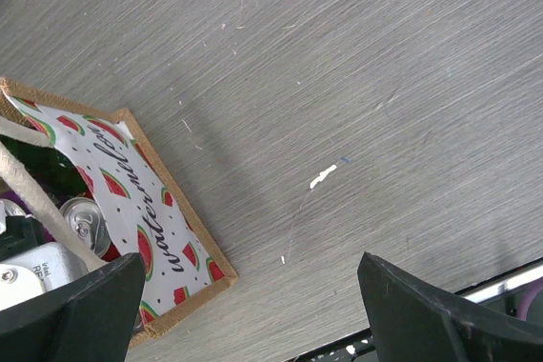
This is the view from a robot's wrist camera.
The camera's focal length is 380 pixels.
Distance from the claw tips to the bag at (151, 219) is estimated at 0.194 m.
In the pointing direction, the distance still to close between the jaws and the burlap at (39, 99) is 0.178 m.
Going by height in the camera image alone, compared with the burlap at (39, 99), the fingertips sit lower.
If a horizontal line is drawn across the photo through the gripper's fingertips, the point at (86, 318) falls below it.
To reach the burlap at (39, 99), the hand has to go left.
